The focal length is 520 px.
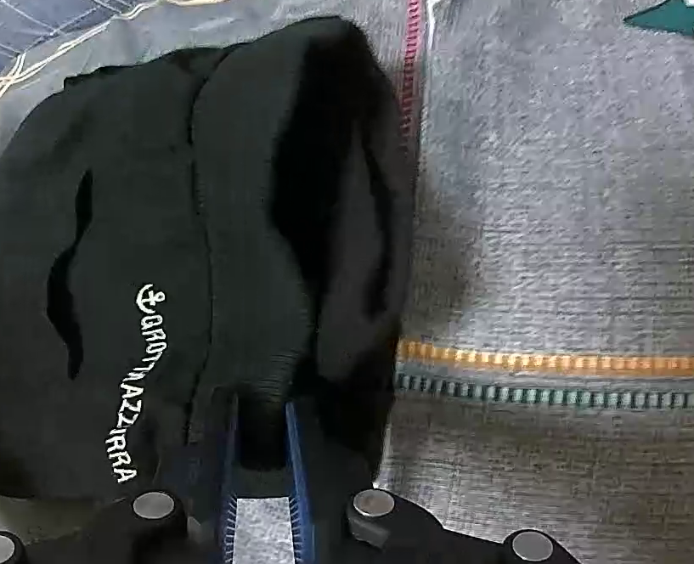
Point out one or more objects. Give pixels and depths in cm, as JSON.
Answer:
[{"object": "black pants", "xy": [192, 262], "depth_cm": 15.3}, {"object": "grey bedsheet", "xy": [625, 262], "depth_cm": 13.9}]

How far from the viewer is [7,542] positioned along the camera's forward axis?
0.060m

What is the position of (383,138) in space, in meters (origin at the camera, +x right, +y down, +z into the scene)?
(0.011, -0.042, 0.150)

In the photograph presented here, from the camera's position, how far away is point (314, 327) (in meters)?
0.127

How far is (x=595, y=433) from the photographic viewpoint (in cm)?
13.0

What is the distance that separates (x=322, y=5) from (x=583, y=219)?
159 millimetres

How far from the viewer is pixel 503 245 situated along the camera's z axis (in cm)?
15.6

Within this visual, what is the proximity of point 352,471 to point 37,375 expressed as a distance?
0.433 ft

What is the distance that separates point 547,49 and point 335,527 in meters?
0.172

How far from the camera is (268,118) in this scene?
0.132m

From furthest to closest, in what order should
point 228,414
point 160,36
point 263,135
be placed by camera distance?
point 160,36, point 263,135, point 228,414

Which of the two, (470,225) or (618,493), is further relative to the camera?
(470,225)

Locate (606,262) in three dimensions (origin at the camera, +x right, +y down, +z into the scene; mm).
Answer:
(77, -5, 141)

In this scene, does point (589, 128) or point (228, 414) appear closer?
point (228, 414)

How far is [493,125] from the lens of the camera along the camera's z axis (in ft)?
0.554

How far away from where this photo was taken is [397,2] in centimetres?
20.9

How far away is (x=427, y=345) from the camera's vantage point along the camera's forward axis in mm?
154

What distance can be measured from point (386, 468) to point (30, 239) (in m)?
0.153
